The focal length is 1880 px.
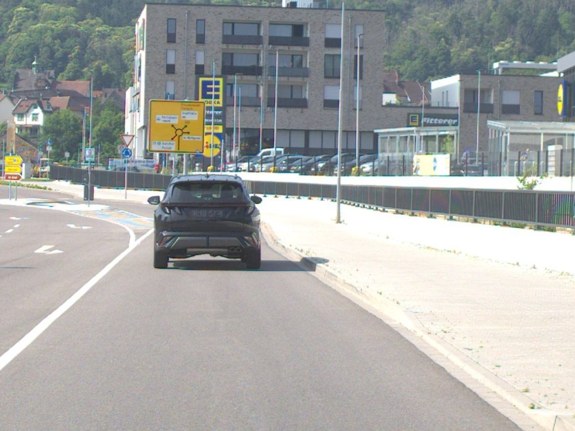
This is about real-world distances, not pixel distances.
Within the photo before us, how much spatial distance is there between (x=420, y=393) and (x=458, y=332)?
5466 millimetres

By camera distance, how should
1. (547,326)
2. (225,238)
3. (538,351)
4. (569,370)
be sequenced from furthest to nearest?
(225,238) > (547,326) > (538,351) > (569,370)

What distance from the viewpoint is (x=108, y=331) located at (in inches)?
770

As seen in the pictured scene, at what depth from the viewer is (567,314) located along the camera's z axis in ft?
70.3

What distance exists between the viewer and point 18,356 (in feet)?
54.2

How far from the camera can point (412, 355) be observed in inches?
682

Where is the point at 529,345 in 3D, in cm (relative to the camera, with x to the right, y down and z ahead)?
(229, 122, 1785)

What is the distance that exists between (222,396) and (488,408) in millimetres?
1940

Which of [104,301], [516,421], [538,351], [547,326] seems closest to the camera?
[516,421]

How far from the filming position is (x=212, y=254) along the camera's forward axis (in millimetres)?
31654

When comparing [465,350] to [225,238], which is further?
[225,238]

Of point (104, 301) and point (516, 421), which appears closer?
point (516, 421)

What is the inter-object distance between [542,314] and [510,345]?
3.45 meters

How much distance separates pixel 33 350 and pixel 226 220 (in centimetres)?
1429

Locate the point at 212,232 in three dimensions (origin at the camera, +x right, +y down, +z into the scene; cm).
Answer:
(-126, 28, 3150)

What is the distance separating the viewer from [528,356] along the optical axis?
54.5ft

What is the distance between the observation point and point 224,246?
31.5 metres

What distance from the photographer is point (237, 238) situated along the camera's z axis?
31599 millimetres

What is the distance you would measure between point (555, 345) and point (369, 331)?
9.05ft

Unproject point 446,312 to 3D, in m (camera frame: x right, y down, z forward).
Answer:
(1.79, 1.09, 21.30)

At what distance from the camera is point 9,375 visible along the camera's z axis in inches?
588

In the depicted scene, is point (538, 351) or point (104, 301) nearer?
point (538, 351)

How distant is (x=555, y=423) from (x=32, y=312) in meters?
11.1
